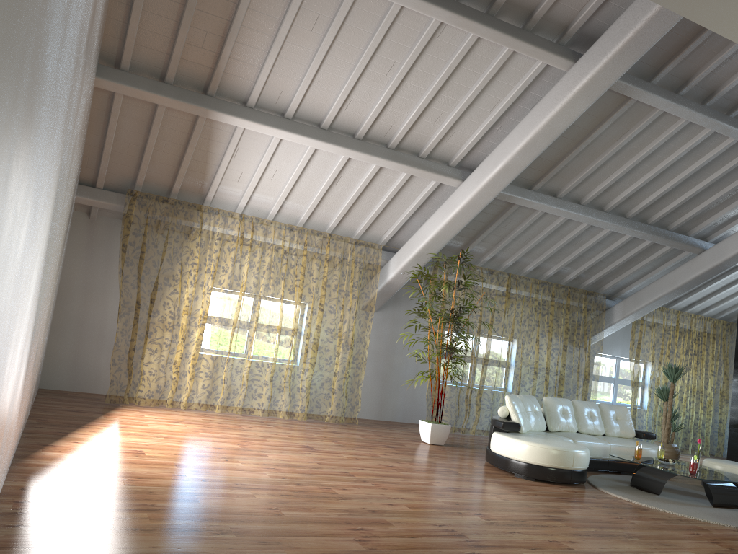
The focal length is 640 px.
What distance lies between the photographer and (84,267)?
8294 mm

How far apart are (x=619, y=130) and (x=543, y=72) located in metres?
1.48

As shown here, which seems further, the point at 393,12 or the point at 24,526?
the point at 393,12

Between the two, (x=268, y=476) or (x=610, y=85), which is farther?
(x=610, y=85)

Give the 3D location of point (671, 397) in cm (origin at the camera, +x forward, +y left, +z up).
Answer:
(1005, -475, -189)

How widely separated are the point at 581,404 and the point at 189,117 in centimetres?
593

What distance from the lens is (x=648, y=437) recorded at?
27.4 ft

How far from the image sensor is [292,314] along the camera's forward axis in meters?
14.4

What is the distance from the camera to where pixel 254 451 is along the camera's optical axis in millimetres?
5799

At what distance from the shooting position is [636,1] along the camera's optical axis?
5683 millimetres

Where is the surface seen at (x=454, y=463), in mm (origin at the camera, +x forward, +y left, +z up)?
(6785, -907, -1978)

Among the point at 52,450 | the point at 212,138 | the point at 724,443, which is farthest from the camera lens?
the point at 724,443

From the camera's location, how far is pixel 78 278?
8.26m

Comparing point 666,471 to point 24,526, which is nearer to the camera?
point 24,526

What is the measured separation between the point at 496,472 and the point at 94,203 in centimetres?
560

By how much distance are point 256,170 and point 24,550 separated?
555 centimetres

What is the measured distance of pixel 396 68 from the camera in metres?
6.57

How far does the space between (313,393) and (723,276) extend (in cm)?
820

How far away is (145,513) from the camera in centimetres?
350

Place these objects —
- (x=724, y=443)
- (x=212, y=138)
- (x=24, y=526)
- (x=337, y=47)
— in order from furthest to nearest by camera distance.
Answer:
(x=724, y=443), (x=212, y=138), (x=337, y=47), (x=24, y=526)

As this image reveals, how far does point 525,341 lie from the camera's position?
42.6 ft

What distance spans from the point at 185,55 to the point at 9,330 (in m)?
4.85

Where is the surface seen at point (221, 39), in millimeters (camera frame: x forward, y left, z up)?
(6134, 1415, 2279)
